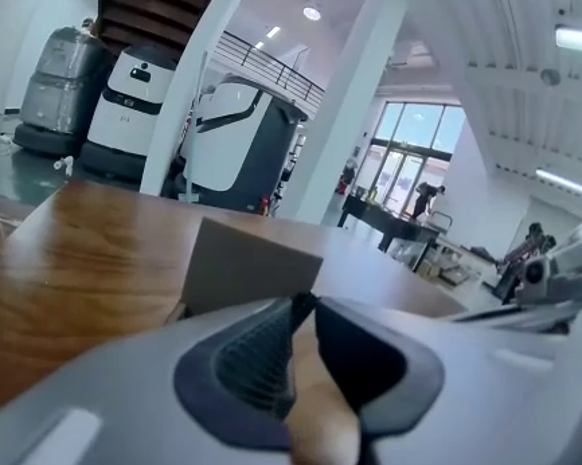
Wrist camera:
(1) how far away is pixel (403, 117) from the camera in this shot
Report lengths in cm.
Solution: 598.9 cm
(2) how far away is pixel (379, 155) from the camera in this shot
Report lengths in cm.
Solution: 675.5 cm
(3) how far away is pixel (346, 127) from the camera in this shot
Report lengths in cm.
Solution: 104.5 cm
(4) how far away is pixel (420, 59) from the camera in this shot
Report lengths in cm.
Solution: 409.6 cm
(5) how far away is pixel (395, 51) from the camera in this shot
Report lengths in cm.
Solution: 425.1 cm
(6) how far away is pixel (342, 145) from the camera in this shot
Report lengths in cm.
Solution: 109.6 cm
